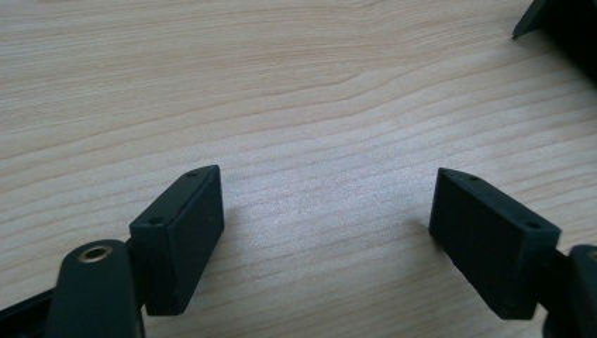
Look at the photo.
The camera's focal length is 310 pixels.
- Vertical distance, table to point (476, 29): 0.0 in
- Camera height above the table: 4.2 in
